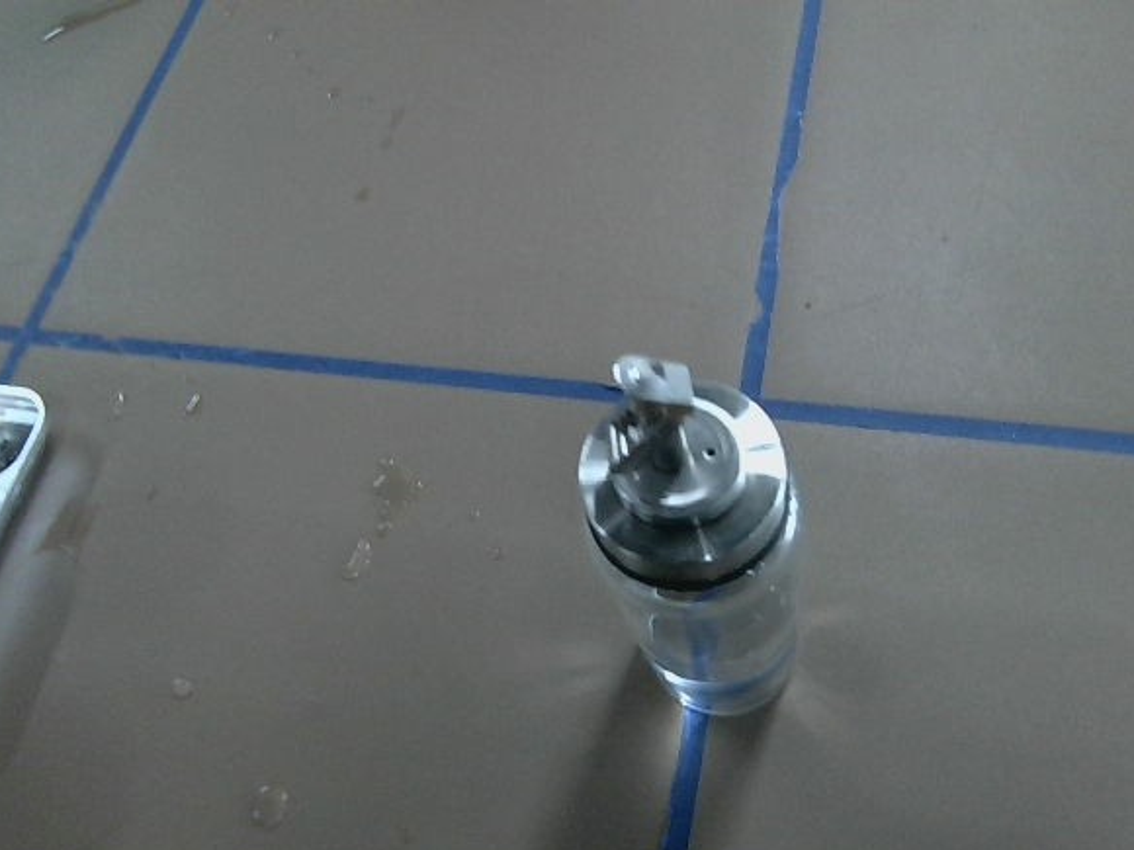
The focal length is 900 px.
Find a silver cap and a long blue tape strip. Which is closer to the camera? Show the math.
Silver cap: pixel (683, 479), depth: about 21.0 cm
Long blue tape strip: pixel (114, 161), depth: about 54.2 cm
Depths: 21.0 < 54.2
Closer: silver cap
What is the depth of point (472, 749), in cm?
36.2
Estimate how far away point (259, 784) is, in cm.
36.9
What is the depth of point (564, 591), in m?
0.386
